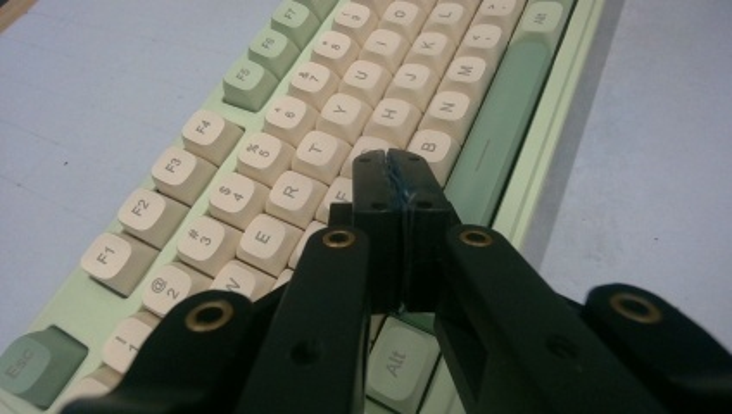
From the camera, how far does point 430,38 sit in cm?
15.4

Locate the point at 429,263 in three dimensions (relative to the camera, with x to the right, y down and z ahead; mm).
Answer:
(13, 12, 81)

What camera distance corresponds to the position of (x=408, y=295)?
84 millimetres

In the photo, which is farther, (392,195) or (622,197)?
(622,197)

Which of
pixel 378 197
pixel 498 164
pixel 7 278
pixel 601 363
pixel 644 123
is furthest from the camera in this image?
pixel 7 278

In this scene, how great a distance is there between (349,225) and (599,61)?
15.6cm

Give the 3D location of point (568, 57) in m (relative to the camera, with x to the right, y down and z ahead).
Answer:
(0.079, -0.059, 0.146)

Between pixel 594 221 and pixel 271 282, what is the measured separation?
117 millimetres

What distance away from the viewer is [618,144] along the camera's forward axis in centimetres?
14.8

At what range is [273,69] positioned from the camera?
0.159 metres

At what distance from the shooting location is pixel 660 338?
0.053 meters

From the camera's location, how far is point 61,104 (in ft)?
0.781

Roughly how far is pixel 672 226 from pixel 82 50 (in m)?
0.355

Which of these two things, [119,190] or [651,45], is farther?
[119,190]

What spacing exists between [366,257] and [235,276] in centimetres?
6.7

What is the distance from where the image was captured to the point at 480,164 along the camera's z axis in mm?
125

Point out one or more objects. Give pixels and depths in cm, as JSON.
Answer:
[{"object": "long green space bar", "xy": [496, 137], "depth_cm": 12.9}]

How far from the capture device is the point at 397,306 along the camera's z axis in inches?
3.41
